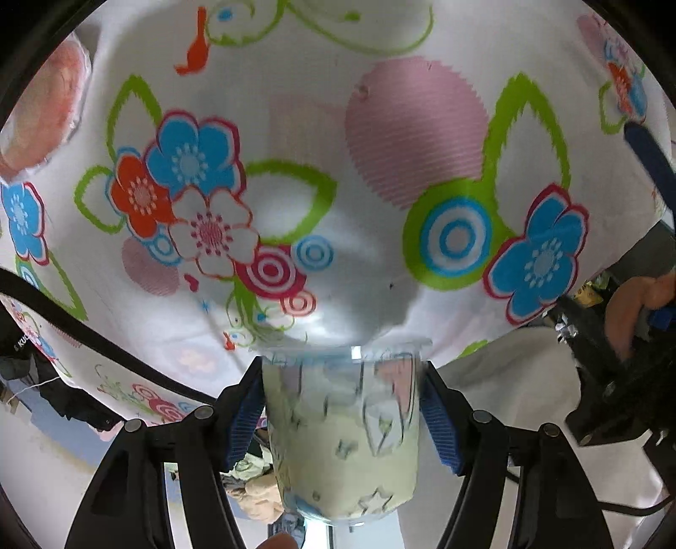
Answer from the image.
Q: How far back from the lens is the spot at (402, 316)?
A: The camera is 5.3 inches from the spot at (402, 316).
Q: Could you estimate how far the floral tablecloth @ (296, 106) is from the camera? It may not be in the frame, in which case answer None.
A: Its depth is about 2.7 inches.
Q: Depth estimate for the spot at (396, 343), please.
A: Roughly 5.8 inches from the viewpoint.
